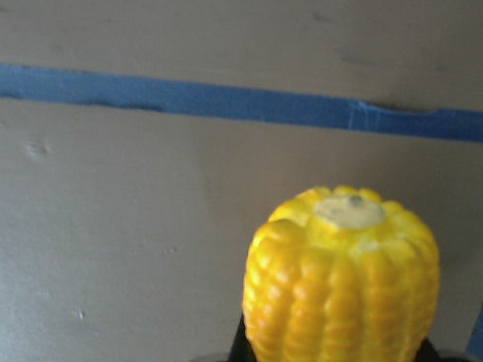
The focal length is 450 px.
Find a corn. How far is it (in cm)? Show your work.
Position in the image: (342, 276)
Endpoints: (243, 293), (437, 293)
Apparent size = 437 − 243 = 194 px
Physical size ≈ 4.8 cm
Depth = focal length × physical size / apparent size = 450 × 4.8 / 194 = 11.1 cm
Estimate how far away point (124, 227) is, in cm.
14.7
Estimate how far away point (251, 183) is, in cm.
14.1
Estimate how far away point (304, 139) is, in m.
0.135
